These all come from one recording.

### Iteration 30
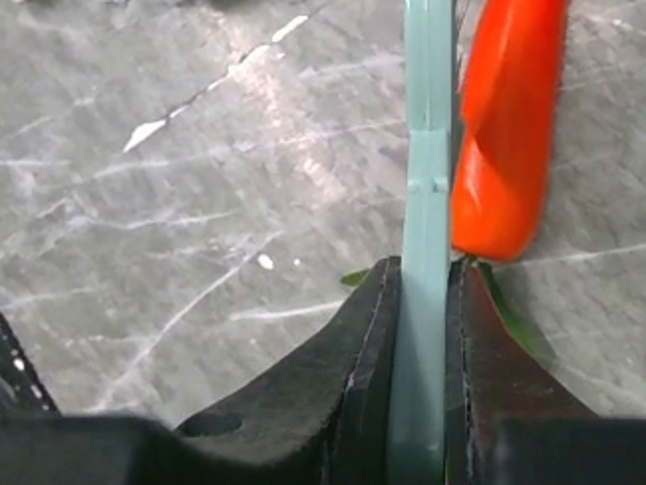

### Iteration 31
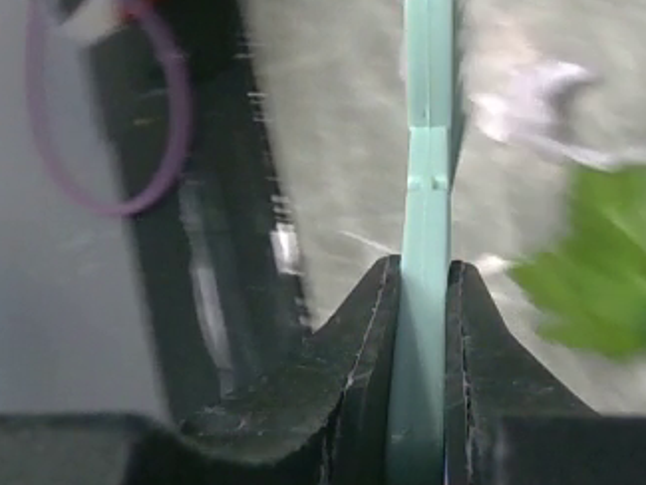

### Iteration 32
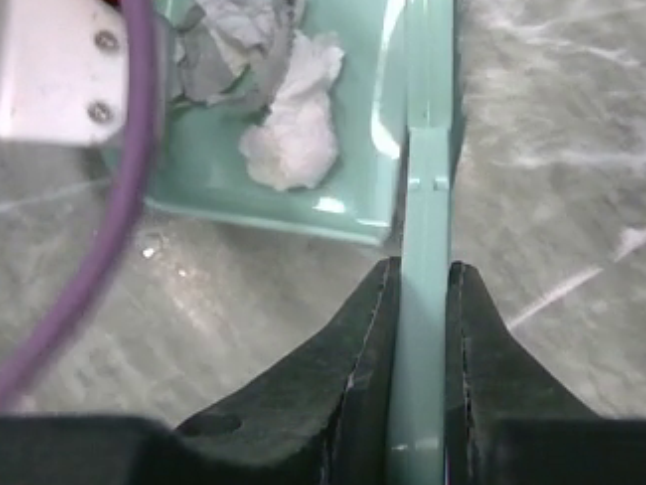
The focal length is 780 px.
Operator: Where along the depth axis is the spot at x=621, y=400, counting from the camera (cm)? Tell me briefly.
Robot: 37.6 cm.
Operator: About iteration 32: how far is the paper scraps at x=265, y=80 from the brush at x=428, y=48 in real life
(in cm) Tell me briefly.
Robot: Looks like 22.9 cm.
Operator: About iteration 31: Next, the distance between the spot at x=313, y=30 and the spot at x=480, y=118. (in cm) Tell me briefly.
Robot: ~11.8 cm
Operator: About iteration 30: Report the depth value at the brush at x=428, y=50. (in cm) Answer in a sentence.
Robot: It's about 15.3 cm away.
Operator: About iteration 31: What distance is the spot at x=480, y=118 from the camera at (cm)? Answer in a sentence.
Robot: It's 39.9 cm away.
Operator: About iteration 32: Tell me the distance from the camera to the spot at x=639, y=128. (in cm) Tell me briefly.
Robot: Roughly 37.5 cm from the viewpoint.
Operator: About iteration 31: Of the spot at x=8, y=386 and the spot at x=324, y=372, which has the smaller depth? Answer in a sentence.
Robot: The nearer one is the spot at x=324, y=372.
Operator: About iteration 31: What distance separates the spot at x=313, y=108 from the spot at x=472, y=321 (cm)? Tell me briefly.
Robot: 36.1 cm or so.
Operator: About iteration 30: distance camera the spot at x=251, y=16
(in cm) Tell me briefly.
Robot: About 37.1 cm from the camera.
